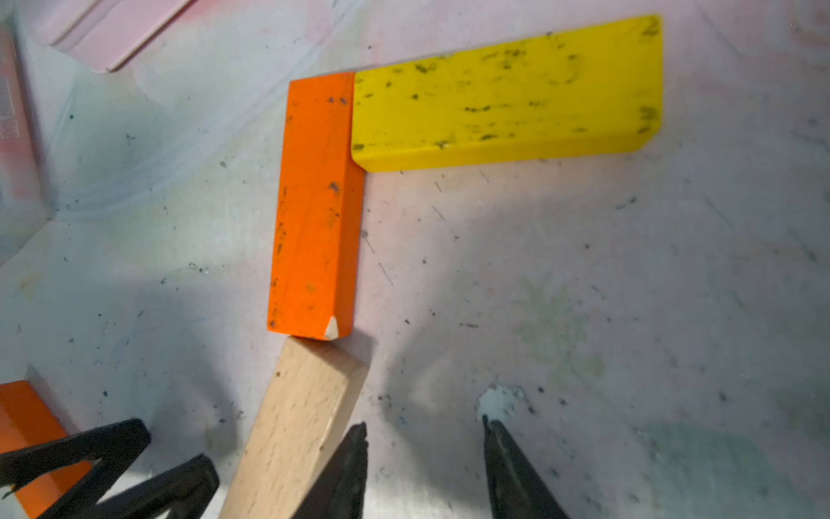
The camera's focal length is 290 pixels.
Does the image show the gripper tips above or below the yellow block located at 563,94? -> In the image, the gripper tips are below the yellow block located at 563,94.
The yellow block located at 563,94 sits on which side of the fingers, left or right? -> That's right.
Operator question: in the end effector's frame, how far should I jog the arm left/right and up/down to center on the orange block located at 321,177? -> It's 3.6cm left and 6.9cm up.
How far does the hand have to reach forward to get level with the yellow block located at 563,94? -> 3.1cm more.
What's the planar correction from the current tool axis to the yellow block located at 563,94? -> You'd move 3.9cm right and 9.2cm up.
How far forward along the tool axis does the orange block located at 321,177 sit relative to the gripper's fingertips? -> 4.3cm or so.
